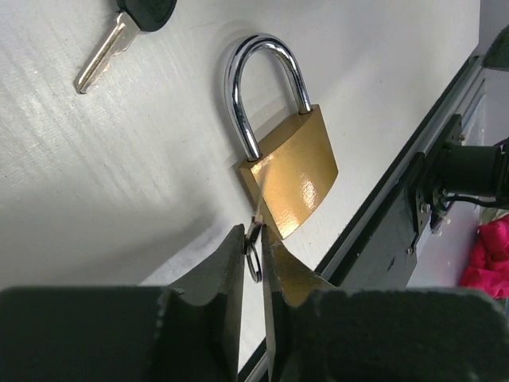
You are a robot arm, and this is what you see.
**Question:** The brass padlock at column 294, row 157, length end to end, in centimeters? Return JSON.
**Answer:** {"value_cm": 10}

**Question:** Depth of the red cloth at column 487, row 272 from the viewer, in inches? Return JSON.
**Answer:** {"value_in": 26}

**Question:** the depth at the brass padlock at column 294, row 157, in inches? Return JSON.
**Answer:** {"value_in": 7}

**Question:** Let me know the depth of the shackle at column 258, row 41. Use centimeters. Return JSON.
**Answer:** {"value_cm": 15}

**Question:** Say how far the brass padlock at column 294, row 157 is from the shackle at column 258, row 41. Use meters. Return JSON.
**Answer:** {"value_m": 0.06}

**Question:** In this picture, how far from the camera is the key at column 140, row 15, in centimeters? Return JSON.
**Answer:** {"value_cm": 11}

